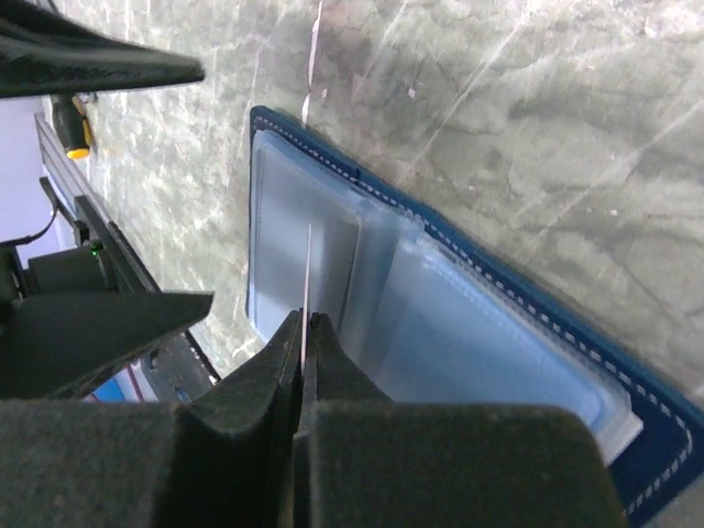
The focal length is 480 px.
How much distance separates the camera from the spot at x=283, y=106?
Answer: Somewhere near 17 centimeters.
So how far away from us is the spot at x=28, y=29 in this picture?
Answer: Close to 13 centimeters.
What depth would a depth sensor at the camera report for the spot at x=675, y=224?
Answer: About 9 centimeters.
From where this photo was taken, how far away is the spot at x=188, y=36?
Answer: It's 21 centimeters away.
How much more distant from the viewpoint is the spot at x=14, y=332 than the spot at x=645, y=370?
Answer: 7 centimeters.
How far away from the viewer does the spot at x=128, y=416 sit?
Answer: Around 3 centimeters.
So how far is the spot at x=645, y=370 from the spot at x=675, y=224?
Answer: I get 3 centimeters.
